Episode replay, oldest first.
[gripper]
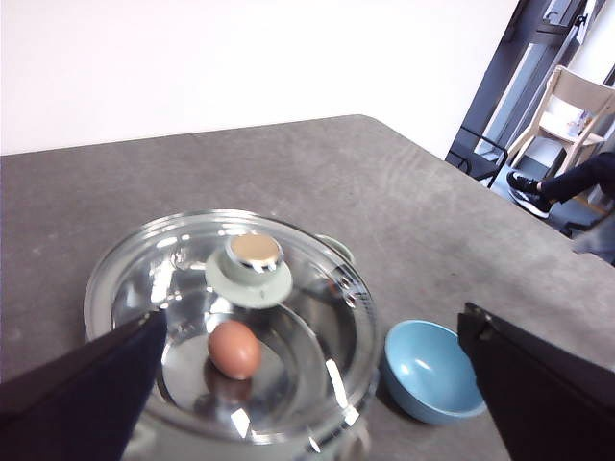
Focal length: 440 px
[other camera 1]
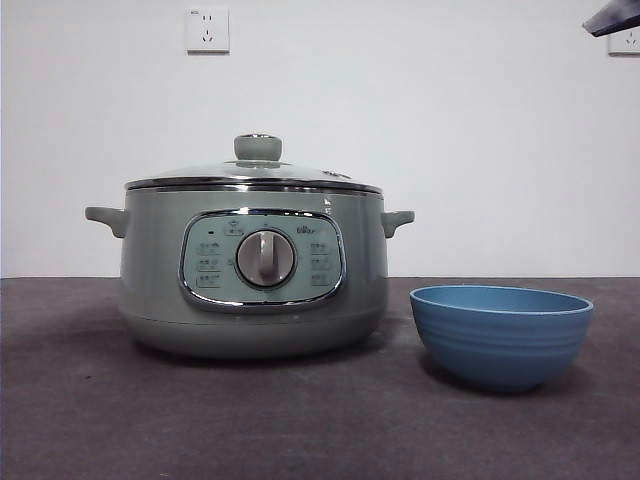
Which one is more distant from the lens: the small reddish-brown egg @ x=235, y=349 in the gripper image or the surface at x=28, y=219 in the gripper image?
The surface at x=28, y=219 in the gripper image is more distant.
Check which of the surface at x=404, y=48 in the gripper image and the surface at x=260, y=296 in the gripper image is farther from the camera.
The surface at x=404, y=48 in the gripper image.
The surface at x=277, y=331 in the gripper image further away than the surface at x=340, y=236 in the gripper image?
no
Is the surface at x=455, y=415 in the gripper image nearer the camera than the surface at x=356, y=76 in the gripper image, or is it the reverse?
It looks like the surface at x=455, y=415 in the gripper image is nearer.
